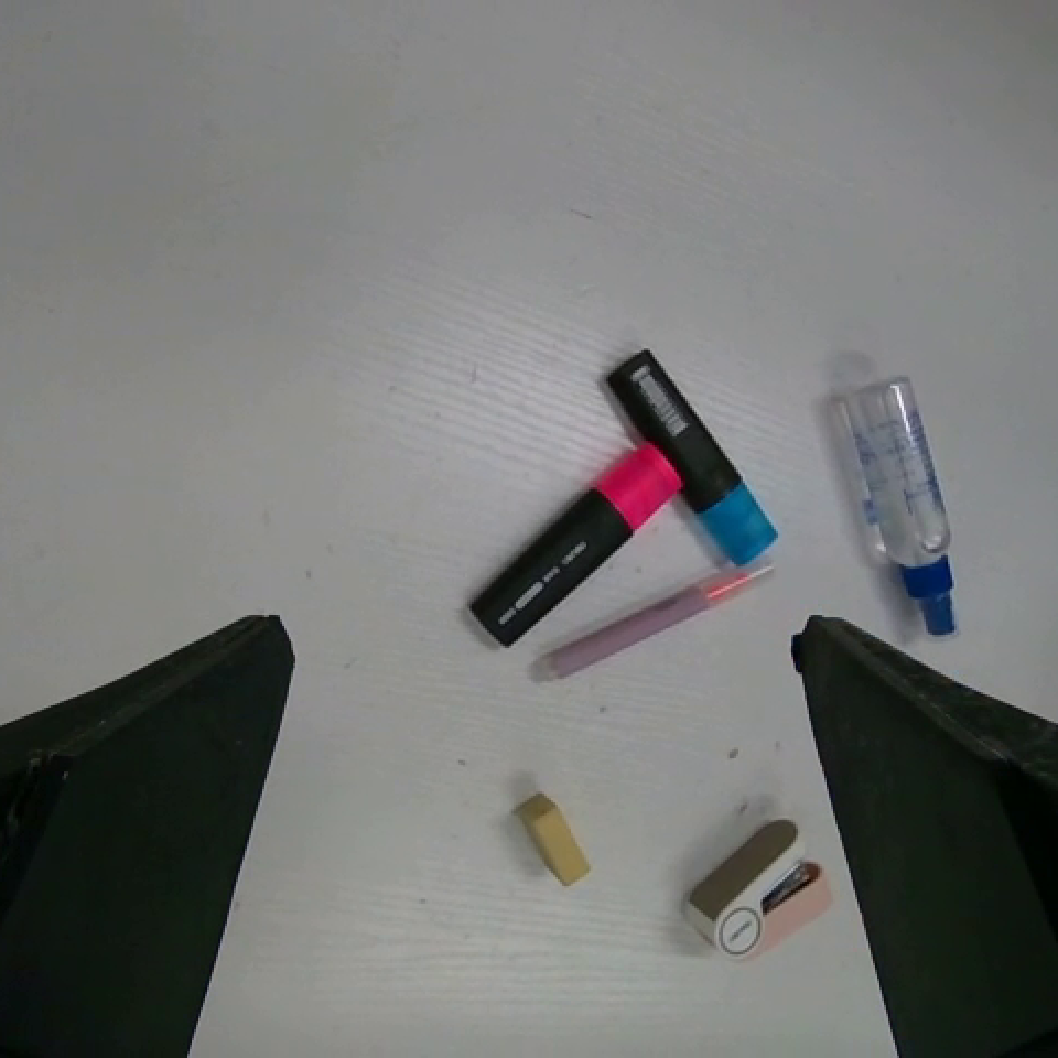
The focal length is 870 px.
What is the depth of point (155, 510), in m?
0.314
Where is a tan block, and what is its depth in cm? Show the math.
Location: (549, 838)
Edge pixels: (529, 799), (578, 880)
Apparent size = sqrt((578 - 529)**2 + (880 - 799)**2) = 95 px
Real size ~ 3.8 cm
Depth = focal length * real size / apparent size = 870 * 3.8 / 95 = 34.8 cm
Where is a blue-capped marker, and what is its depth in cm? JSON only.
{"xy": [695, 459], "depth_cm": 37.8}
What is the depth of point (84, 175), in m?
0.307
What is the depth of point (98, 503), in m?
0.308
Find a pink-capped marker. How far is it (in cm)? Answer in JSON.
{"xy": [576, 538], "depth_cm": 35.9}
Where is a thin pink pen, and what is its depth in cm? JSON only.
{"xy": [655, 620], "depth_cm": 38.2}
